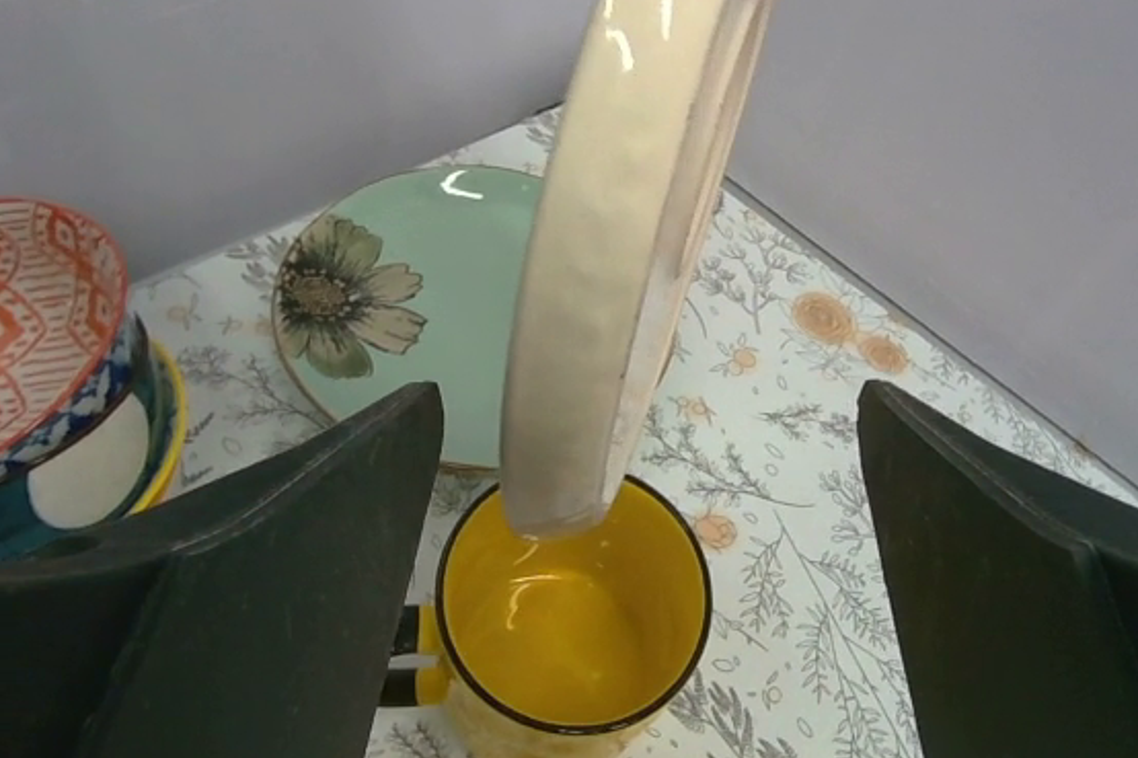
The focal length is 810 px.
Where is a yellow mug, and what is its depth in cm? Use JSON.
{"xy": [563, 639], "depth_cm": 31.9}
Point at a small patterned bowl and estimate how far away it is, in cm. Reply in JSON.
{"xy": [62, 280], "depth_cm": 27.6}
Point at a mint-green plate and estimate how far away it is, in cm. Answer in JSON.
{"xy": [395, 288], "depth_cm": 41.8}
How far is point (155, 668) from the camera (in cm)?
6.5
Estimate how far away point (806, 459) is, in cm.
41.2
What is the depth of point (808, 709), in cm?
32.9
